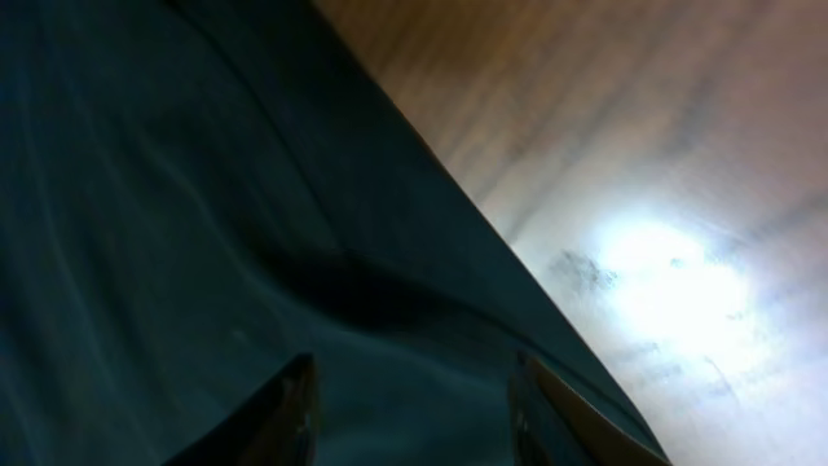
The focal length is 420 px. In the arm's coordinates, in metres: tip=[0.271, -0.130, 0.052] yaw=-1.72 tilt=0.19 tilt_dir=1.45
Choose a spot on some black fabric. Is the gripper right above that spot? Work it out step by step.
Black fabric: pixel (242, 227)
Going straight down, the gripper lands at: (445, 253)
Error right in the picture ≈ -0.080 m
Error up in the picture ≈ 0.003 m
Picture right, in the arm's axes = (cos(yaw), sin(yaw)) = (cos(-1.72), sin(-1.72)) = (-0.149, -0.989)
Picture up, in the arm's axes = (-sin(yaw), cos(yaw)) = (0.989, -0.149)
Move = error right × picture right + error up × picture up = -0.080 × (-0.149, -0.989) + 0.003 × (0.989, -0.149) = (0.015, 0.079) m
Target = tip + move = (0.271, -0.130) + (0.015, 0.079) = (0.286, -0.051) m
Distance to move = √(0.015² + 0.079²) = 0.080 m
Lined up (within 0.02 m)? 0.080 ≥ 0.02, so no
